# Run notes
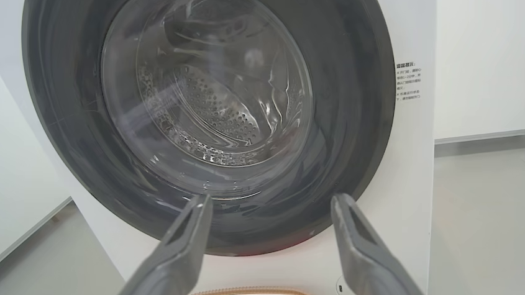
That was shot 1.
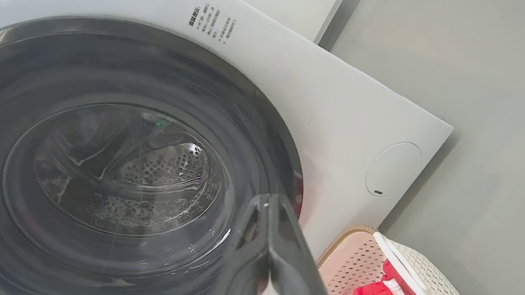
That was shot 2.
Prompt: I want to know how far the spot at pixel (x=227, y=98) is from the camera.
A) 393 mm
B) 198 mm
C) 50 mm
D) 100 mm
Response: A

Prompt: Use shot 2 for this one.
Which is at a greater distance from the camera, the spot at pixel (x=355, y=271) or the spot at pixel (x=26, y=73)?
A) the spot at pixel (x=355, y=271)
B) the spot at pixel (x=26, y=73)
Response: A

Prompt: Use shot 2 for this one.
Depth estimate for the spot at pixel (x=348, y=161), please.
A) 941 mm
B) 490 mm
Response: B

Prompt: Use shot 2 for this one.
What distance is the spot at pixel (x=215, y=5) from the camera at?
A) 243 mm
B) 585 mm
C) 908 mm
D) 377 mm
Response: D

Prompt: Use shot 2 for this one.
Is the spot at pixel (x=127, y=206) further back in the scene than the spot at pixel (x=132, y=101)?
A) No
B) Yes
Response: B

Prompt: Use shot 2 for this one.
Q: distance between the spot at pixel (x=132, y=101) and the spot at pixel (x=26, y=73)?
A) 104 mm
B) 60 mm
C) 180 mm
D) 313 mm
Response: A

